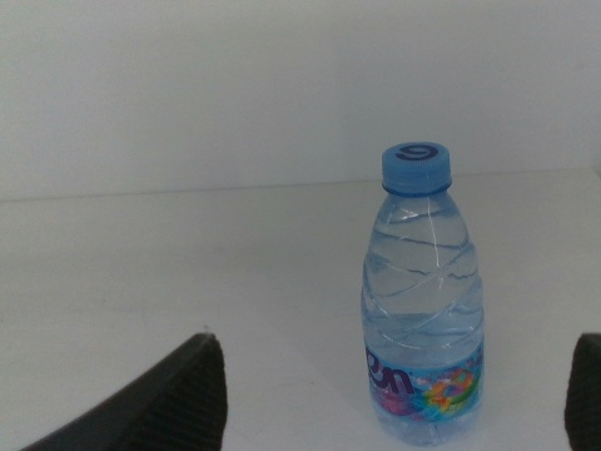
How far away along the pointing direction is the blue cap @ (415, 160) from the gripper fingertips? 14.3 centimetres
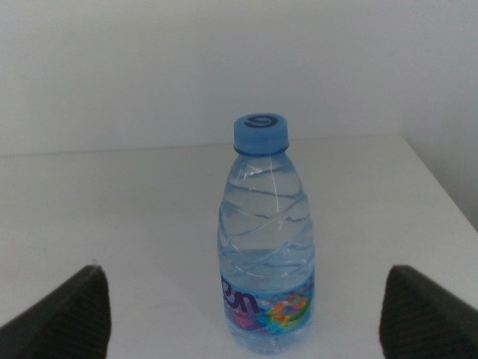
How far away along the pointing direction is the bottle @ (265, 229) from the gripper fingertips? 14.0 centimetres
